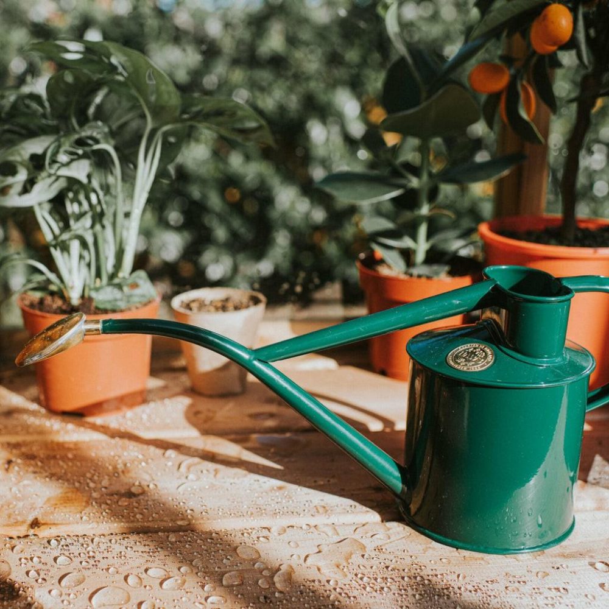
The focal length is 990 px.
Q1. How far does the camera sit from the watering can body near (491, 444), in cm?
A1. 69.9

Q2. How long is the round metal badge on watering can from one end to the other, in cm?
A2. 3.4

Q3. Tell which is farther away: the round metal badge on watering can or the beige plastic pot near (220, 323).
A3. beige plastic pot

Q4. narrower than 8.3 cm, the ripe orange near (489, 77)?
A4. yes

